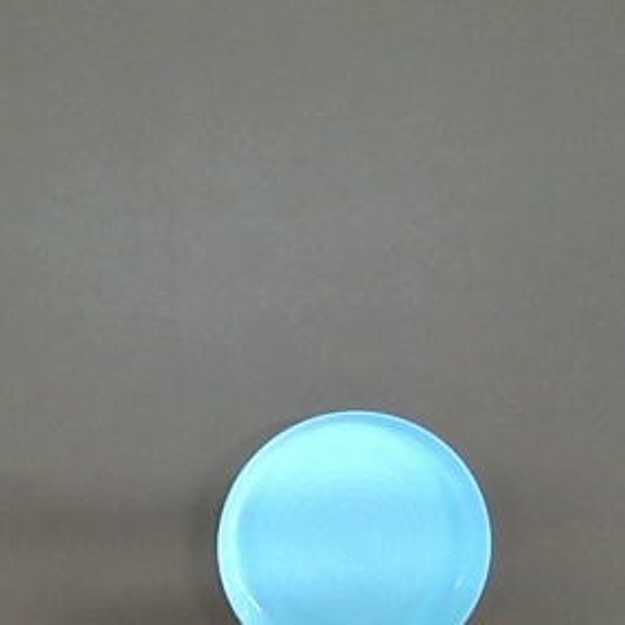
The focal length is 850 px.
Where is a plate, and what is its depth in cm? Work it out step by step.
Location: (356, 518)
Opposite edges: (218, 546), (490, 546)
Span in the image = 490 − 218 = 272 px
Real span ≈ 18.5 cm
Depth = focal length × real span ÷ span in the image = 850 × 18.5 ÷ 272 = 57.8 cm
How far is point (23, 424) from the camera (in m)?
0.584
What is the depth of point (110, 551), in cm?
59.3
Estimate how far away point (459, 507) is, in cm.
58.2
